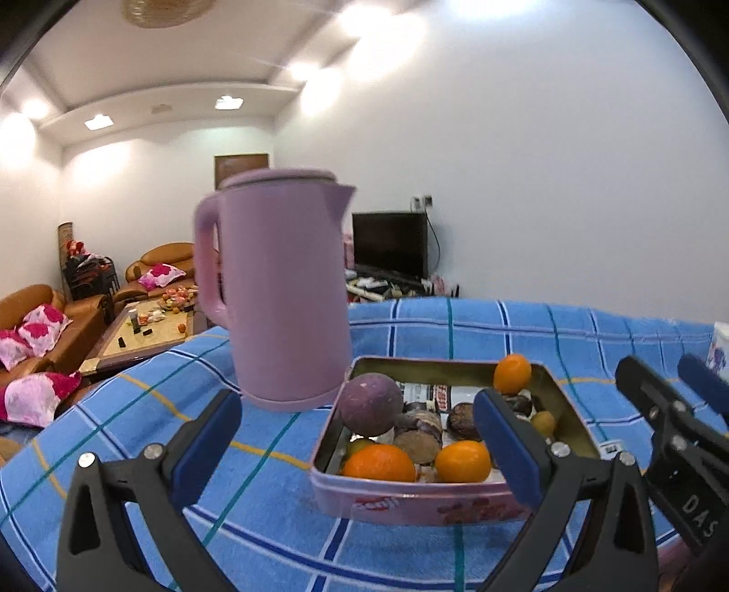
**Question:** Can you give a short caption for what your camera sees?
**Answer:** Robot grippers reach over a table with a kettle and a tin of fruit in a bright living room.

**Question:** depth from camera for the round purple fruit @ (370,403)
Report lengths in millimetres. Tell me briefly.
**Answer:** The depth is 189 mm.

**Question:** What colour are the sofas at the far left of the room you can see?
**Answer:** Brown

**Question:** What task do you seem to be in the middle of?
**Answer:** Possibly picking or placing fruit in a tin

